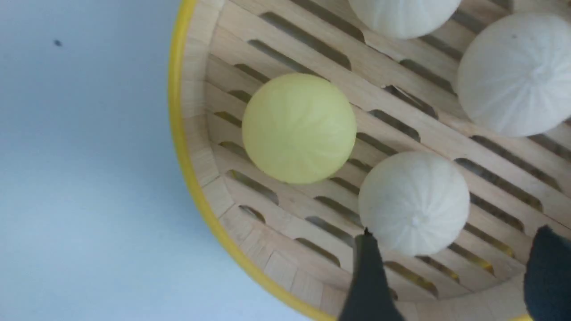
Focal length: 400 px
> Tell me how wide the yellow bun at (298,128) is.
5.5 centimeters
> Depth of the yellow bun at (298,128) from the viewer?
18.4 centimeters
